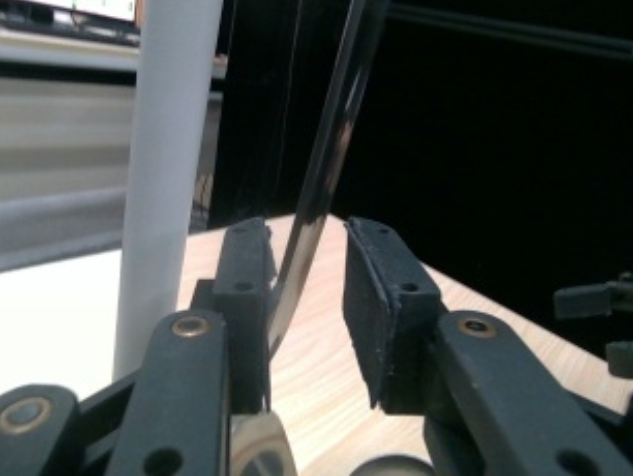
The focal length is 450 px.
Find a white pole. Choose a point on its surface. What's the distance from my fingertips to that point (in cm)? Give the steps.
Where the fingertips would meet: pixel (304, 254), depth ≈ 11.2 cm
White pole: pixel (181, 1), depth ≈ 10.4 cm
Forward = object depth - fingertip depth = 10.4 - 11.2 = -0.8 cm
Right of the fingertips ≈ -3.0 cm
Down from the fingertips ≈ -6.0 cm
Total distance = √(forward² + right² + down²) = √((-0.8)² + (-3.0)² + (-6.0)²) = 6.8 cm
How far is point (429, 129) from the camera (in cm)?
124.6
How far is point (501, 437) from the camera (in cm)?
4.9
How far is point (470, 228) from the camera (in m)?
1.207
